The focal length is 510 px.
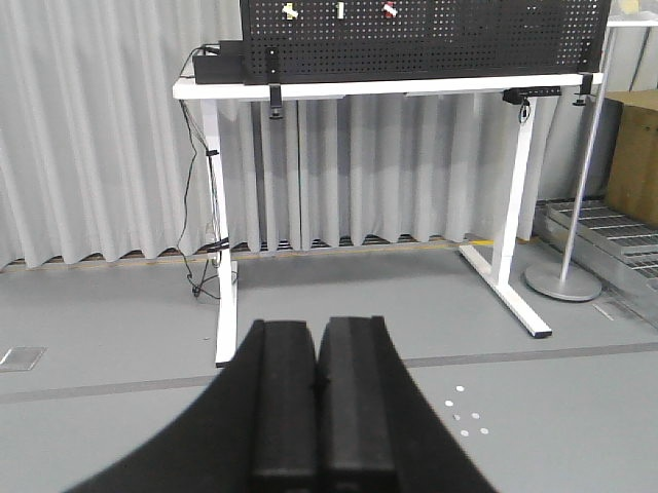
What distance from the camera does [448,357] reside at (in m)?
1.58

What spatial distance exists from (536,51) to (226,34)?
108.7cm

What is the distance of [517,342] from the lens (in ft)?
5.40

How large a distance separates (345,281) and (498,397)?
762 millimetres

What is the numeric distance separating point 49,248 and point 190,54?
1.02 meters

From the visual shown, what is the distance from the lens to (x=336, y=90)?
4.281 feet

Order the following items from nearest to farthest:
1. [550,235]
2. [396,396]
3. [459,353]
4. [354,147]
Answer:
[396,396] → [459,353] → [354,147] → [550,235]

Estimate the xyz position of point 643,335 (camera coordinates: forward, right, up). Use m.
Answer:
(1.671, 1.068, -0.364)

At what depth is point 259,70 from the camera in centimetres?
128.4

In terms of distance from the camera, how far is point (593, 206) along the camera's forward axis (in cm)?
220.2

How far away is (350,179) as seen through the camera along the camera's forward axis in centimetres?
215.8

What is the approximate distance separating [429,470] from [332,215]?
6.934 ft

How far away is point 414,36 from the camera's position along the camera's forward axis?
1.30 m

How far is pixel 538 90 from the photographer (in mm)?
1378

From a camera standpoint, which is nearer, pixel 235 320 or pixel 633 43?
pixel 235 320

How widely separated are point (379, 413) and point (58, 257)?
2.38 m

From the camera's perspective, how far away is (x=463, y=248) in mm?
2245

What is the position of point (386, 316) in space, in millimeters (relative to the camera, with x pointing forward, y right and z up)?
(1765, 238, -322)

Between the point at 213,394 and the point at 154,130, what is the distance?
2056mm

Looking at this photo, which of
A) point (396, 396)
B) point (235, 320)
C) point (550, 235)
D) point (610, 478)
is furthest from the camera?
point (550, 235)

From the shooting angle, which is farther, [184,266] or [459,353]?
[184,266]

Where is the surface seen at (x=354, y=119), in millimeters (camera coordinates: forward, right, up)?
(2028, 146, 422)

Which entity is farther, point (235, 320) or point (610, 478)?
point (235, 320)
